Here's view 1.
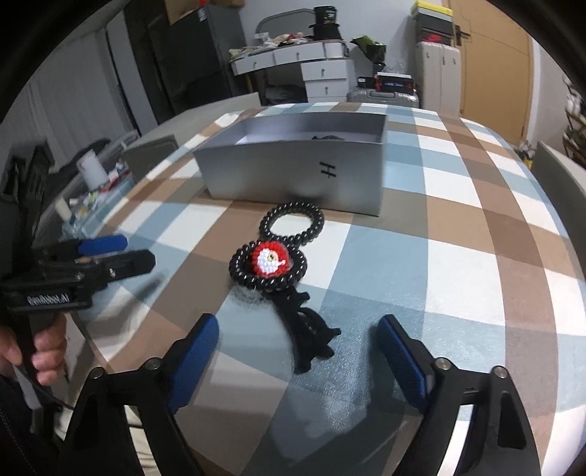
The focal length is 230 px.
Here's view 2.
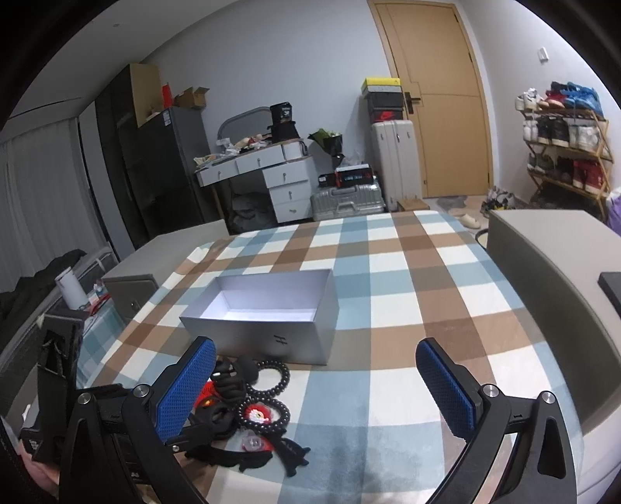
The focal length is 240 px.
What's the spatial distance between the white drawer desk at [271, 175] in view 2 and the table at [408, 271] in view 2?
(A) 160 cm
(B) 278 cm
A
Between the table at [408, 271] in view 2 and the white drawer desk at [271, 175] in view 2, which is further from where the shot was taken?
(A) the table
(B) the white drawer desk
B
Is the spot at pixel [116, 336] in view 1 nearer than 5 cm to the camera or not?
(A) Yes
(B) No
B
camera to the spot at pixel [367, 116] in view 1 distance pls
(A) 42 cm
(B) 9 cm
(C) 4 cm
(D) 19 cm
D
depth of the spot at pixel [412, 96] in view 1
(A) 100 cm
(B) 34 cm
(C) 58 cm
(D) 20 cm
A
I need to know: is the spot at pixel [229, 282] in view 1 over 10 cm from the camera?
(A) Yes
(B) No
A
